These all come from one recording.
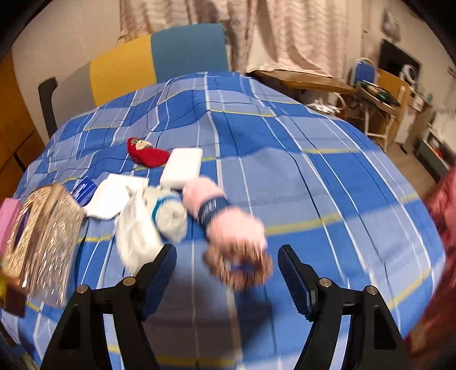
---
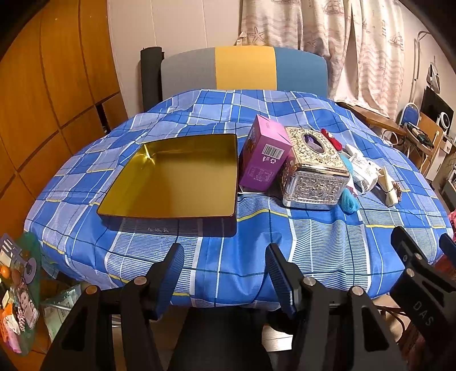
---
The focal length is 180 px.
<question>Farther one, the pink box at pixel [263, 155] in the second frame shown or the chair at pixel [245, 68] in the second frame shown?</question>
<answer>the chair</answer>
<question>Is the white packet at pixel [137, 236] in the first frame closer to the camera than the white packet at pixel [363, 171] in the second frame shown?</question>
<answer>yes</answer>
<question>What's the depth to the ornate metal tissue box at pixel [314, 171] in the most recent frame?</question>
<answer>258 mm</answer>
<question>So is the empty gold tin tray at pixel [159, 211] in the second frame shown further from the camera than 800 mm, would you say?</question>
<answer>no</answer>
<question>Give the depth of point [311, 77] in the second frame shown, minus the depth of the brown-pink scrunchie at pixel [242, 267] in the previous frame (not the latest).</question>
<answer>671 mm</answer>
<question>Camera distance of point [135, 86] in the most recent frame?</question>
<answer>1145 mm</answer>
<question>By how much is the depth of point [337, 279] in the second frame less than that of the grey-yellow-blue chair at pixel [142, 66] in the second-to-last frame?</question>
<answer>403 mm</answer>
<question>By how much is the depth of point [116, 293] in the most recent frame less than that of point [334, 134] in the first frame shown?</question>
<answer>291 mm</answer>
